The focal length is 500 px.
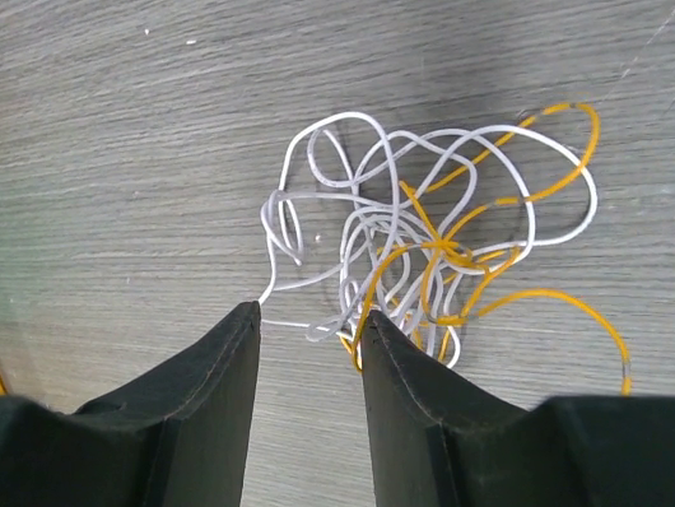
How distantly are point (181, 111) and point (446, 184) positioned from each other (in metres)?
0.112

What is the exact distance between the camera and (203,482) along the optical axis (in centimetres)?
7.6

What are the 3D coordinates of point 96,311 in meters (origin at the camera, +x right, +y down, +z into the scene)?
(-0.134, 0.032, 0.270)

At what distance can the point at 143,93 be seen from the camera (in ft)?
0.682

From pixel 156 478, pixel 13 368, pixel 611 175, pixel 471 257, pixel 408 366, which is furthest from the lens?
pixel 13 368

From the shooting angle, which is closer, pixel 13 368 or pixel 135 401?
pixel 135 401

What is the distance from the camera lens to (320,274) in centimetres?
20.6

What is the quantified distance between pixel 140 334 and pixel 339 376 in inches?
4.51

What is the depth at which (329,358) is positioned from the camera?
219mm

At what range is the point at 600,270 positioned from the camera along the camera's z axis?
164mm

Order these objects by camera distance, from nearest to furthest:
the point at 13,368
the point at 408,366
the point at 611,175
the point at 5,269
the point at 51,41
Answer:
the point at 408,366
the point at 611,175
the point at 51,41
the point at 5,269
the point at 13,368

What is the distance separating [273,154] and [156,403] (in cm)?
13.5

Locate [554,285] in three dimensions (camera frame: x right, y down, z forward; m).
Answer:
(0.073, 0.011, 0.171)

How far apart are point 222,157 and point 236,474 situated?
0.133 m

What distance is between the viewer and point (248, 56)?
18.4cm

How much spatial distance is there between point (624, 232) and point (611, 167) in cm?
2.1

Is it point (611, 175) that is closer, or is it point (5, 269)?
point (611, 175)

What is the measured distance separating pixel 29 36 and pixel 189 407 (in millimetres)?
225

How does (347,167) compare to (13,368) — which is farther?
(13,368)

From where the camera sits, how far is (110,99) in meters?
0.216

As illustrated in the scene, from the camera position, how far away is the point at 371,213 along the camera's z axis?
188 millimetres

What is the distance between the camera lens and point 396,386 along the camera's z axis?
8.7 cm

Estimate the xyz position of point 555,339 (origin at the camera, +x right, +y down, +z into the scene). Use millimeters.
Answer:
(77, 30, 178)
